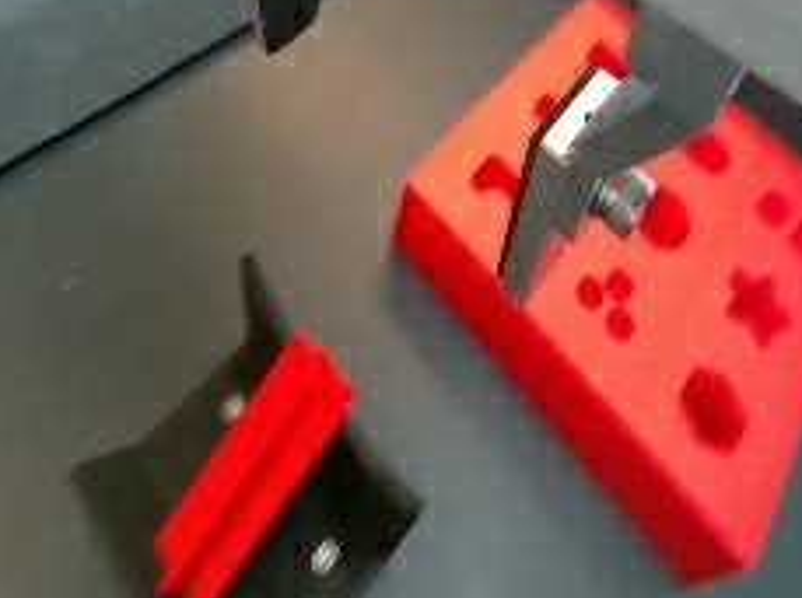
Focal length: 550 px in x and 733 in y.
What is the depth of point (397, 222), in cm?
35.5
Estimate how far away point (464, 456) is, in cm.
31.3
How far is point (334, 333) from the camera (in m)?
0.33
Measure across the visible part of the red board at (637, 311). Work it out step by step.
True span ≈ 23.9 cm
Opposite edges: (540, 409), (792, 157)
Span in the image = √((792 - 540)² + (409 - 157)²) = 356 px
